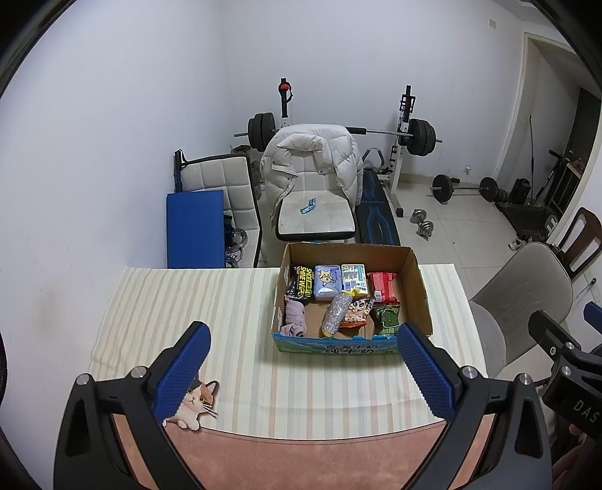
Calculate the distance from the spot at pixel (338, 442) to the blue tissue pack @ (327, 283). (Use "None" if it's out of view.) approximately 39.6 cm
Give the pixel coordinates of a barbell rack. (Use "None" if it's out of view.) (405, 128)
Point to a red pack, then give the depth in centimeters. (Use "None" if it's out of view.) (383, 287), 58.2 cm
